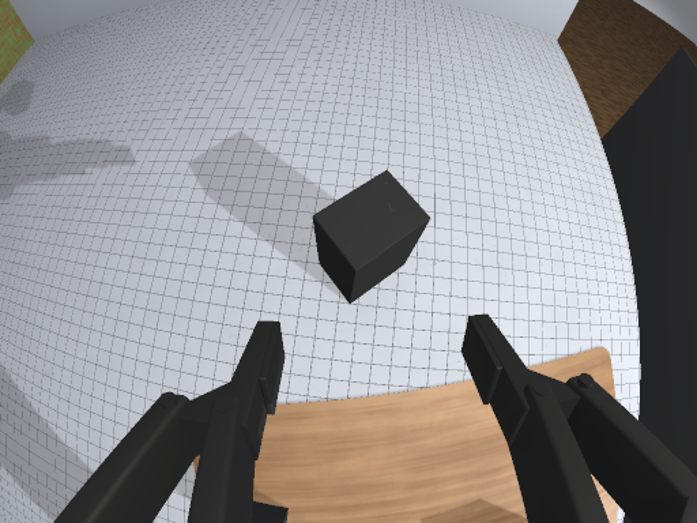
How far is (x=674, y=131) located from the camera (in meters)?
0.444

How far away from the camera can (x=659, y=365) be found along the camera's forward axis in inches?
18.25

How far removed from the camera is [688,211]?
42.5cm

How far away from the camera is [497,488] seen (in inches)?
9.31

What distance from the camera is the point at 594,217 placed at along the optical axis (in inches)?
13.12

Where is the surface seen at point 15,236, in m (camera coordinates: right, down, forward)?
(-0.453, -0.034, 0.300)

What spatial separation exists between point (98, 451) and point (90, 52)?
2.190 feet

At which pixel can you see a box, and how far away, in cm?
(368, 234), 20.9 cm

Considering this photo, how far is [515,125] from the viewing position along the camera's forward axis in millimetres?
372

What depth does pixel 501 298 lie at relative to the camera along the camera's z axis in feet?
0.975

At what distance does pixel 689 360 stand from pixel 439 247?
0.597 metres

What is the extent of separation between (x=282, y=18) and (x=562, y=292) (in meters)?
0.547

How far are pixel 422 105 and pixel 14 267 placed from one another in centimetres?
56.6

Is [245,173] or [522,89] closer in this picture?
[245,173]

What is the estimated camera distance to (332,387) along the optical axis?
268 mm

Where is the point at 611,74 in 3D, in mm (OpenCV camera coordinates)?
(1681, -1195, 1459)

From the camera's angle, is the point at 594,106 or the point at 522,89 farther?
the point at 594,106

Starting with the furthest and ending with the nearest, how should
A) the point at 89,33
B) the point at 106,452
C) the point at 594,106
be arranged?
the point at 594,106 → the point at 89,33 → the point at 106,452
